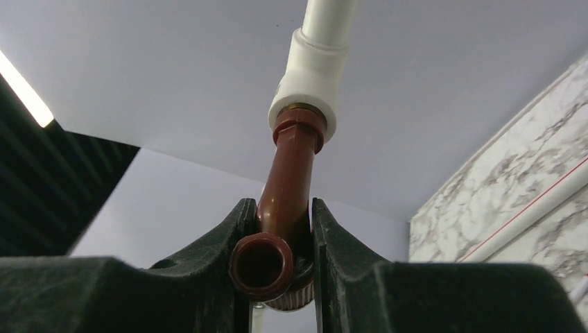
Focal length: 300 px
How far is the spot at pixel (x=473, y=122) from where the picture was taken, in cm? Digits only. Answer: 63
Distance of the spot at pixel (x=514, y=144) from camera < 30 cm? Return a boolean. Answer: false
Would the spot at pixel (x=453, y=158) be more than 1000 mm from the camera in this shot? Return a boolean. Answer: false
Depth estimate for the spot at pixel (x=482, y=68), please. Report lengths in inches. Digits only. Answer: 21
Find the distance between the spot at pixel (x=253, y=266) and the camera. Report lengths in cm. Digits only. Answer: 7
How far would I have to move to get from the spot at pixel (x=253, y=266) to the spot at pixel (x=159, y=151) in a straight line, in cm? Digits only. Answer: 103
